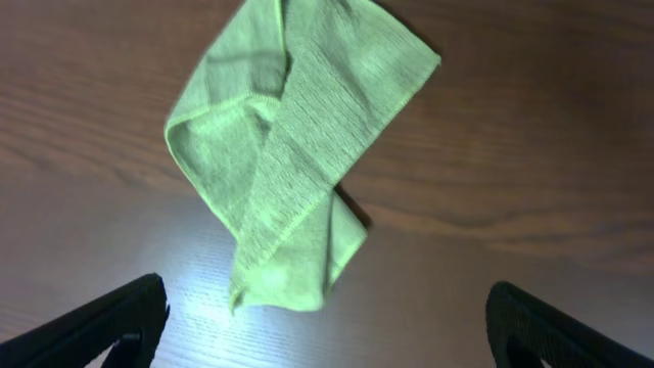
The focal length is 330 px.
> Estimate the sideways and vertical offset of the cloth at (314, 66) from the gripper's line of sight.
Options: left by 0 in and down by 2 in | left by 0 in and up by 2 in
left by 0 in and up by 2 in
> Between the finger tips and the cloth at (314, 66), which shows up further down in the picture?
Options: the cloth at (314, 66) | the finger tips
the finger tips
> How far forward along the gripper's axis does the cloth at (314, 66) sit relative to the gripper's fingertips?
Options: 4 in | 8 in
8 in
